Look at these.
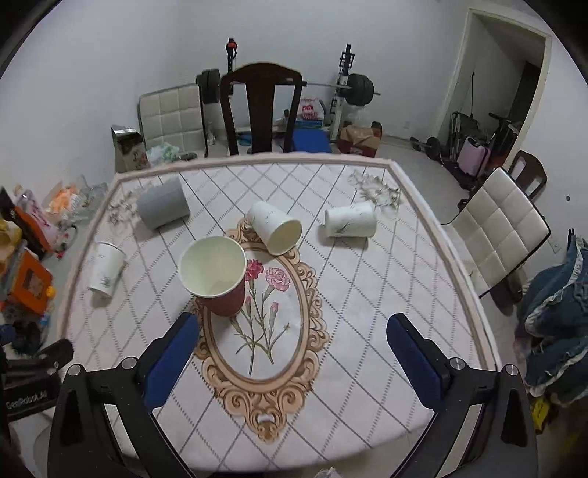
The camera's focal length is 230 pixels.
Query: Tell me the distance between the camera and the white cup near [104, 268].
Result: ~297 millimetres
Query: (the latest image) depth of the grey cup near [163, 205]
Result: ~380 millimetres
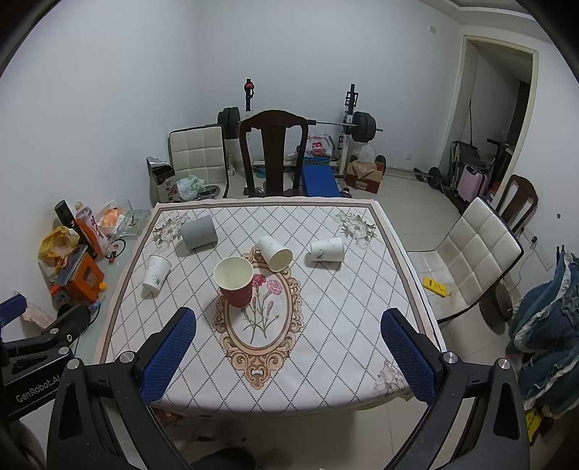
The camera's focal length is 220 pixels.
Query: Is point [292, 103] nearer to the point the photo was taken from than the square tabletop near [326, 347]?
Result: no
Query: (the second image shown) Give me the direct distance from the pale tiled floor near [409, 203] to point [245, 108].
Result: ~2018 millimetres
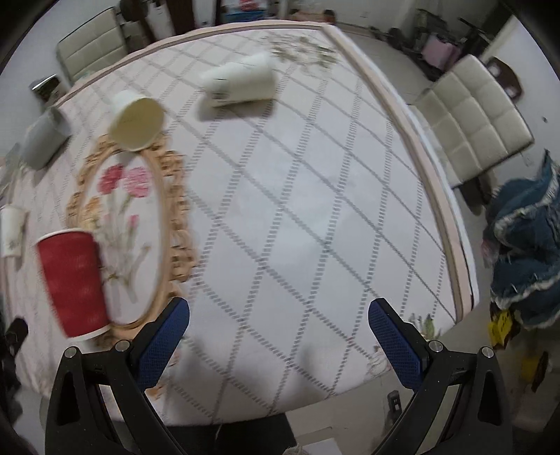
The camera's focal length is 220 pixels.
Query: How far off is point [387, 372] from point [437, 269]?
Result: ~145 millimetres
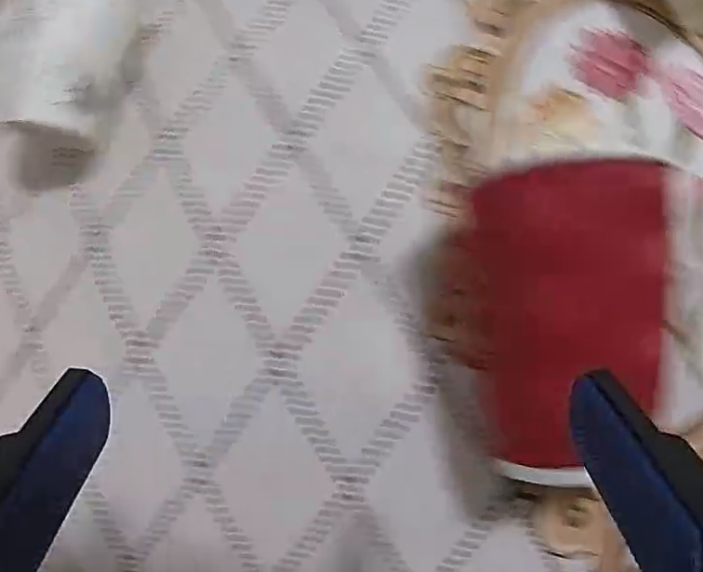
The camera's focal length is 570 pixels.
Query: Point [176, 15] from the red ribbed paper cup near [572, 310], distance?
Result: ~265 millimetres
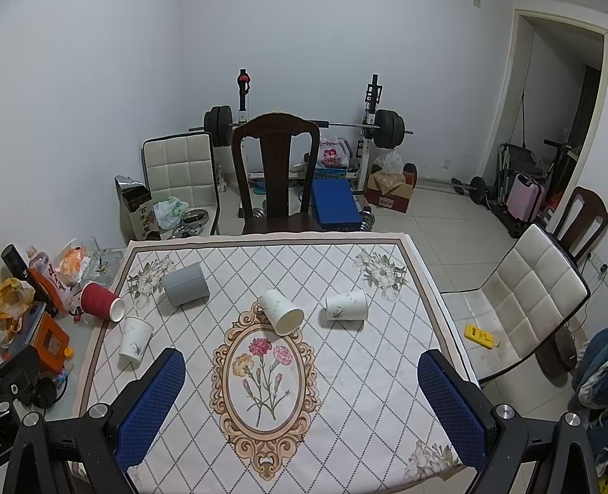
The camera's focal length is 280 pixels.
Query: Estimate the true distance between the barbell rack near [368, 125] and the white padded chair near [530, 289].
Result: ~1661 millimetres
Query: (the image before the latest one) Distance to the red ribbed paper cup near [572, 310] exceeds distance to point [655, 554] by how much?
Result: ~102 millimetres
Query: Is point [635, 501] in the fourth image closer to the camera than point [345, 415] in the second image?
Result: yes
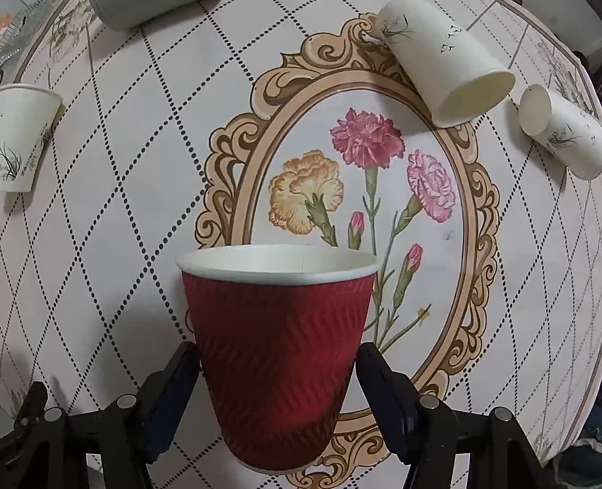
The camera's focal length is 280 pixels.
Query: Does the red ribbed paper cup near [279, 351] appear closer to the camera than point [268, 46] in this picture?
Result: yes
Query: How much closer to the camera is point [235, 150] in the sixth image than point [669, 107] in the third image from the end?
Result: 89 millimetres
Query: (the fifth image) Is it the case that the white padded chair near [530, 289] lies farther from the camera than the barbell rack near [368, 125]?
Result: no
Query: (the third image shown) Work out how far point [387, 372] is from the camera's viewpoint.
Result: ~196 millimetres
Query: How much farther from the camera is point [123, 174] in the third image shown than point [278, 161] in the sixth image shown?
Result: 51 millimetres
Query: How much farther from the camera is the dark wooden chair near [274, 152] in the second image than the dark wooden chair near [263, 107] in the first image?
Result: 300 millimetres
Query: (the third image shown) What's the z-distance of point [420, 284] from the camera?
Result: ~219 millimetres
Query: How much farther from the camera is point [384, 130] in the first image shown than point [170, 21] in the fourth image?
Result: 2001 millimetres
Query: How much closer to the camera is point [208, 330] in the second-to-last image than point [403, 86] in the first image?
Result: 1216 millimetres
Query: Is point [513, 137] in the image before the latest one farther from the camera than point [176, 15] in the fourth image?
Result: yes
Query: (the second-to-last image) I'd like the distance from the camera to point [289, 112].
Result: ~2134 millimetres
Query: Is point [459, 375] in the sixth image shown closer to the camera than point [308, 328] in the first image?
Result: yes
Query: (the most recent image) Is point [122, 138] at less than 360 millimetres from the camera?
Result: yes
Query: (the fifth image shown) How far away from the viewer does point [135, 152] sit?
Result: ~1231 millimetres
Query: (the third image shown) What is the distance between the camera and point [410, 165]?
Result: ~250 millimetres
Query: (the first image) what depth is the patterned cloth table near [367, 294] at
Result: ~370 millimetres
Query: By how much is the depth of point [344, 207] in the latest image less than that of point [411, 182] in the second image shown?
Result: 2392 millimetres
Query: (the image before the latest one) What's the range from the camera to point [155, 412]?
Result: ~75 millimetres
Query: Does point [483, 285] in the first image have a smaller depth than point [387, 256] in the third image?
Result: no
